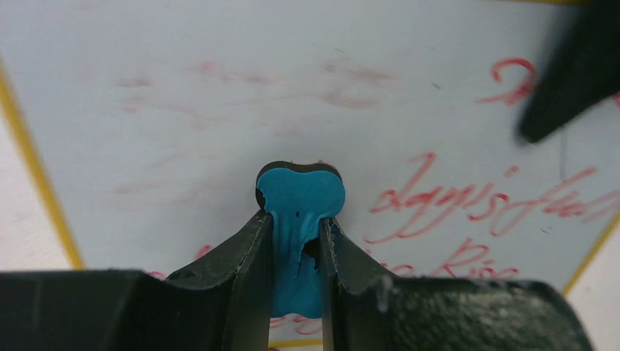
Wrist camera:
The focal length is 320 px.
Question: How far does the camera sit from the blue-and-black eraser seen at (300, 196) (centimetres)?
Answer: 12.5

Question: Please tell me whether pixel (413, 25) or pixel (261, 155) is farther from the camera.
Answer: pixel (261, 155)

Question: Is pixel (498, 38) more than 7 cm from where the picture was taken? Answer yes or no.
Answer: yes

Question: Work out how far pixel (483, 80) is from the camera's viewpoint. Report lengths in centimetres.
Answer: 12.7

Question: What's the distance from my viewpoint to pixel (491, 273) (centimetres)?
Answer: 19.5

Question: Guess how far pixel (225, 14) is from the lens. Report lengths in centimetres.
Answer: 11.0

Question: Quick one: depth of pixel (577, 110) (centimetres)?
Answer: 12.9

